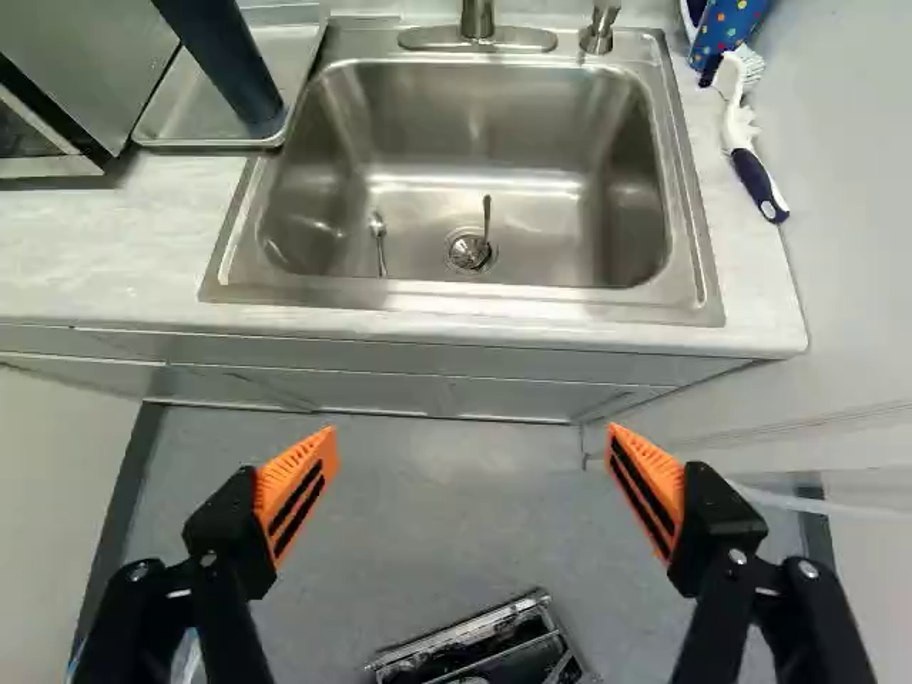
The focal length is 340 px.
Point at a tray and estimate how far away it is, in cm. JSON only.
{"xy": [177, 111], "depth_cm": 51.8}
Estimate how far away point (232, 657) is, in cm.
8.0
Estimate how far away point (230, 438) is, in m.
1.200
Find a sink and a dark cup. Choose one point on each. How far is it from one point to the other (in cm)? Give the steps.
Sink: at (470, 297), depth ≈ 40.9 cm
Dark cup: at (228, 64), depth ≈ 42.5 cm
Difference across the image ≈ 43.3 cm
Depth difference = 42.5 − 40.9 = 1.6 cm
Total distance = √(difference across the image² + depth difference²) = √(43.3² + 1.6²) = 43.3 cm
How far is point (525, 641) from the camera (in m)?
0.971
